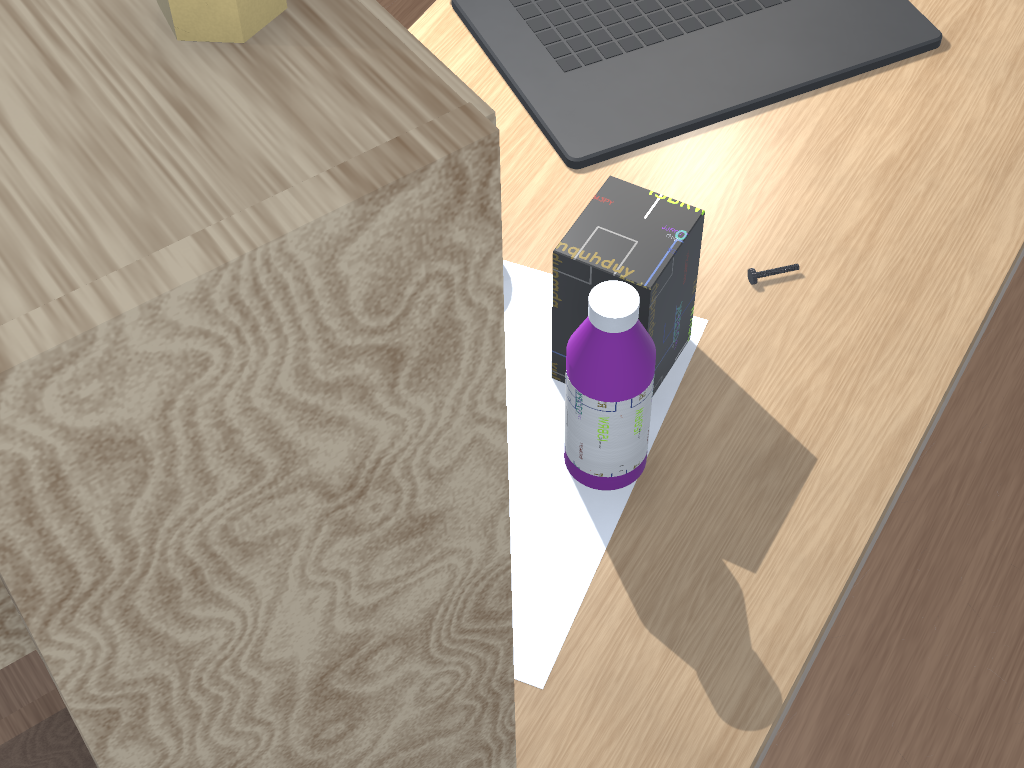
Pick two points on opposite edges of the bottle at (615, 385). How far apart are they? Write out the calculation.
Actual size ≈ 5.2 cm
Endpoints: (566, 384), (652, 386)
Apparent size = √((652 - 566)² + (386 - 384)²) = 86 px
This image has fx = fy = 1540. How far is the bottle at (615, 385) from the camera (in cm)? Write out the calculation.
Distance = focal length × actual size / apparent size = 1540 × 5.2 / 86 = 93.1 cm
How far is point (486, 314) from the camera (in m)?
0.447
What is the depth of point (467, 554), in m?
0.533
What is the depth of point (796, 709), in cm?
188.8
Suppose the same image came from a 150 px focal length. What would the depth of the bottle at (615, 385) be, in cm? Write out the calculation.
Distance = focal length × actual size / apparent size = 150 × 5.2 / 86 = 9.1 cm
